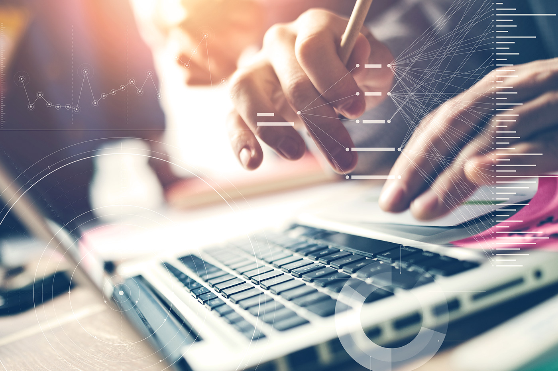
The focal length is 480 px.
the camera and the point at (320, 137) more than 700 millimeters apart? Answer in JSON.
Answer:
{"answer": false}
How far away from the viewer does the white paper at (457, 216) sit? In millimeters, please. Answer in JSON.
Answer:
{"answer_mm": 350}
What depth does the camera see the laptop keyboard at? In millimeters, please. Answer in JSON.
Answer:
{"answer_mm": 321}
